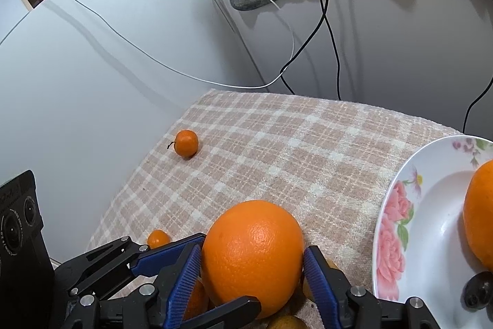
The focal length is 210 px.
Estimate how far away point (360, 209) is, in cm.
14.8
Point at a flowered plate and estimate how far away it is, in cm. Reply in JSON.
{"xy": [424, 257], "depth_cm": 10.0}
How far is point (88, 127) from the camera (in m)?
0.27
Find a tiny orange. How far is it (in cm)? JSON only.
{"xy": [185, 144], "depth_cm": 27.0}
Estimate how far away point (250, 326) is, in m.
0.14
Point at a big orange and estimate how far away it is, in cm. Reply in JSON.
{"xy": [253, 248], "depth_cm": 10.9}
